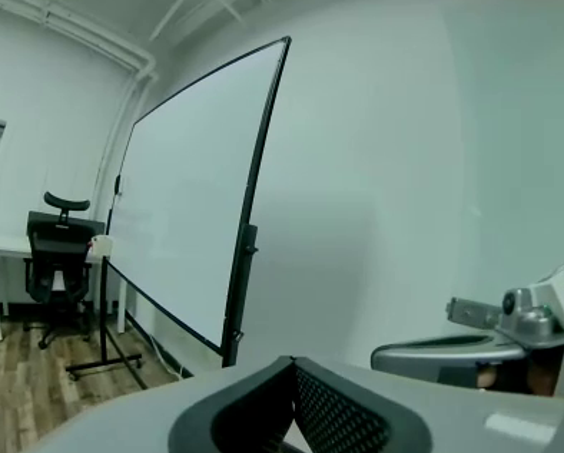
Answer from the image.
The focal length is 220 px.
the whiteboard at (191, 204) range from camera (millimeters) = 645
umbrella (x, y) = Umbrella not visible.
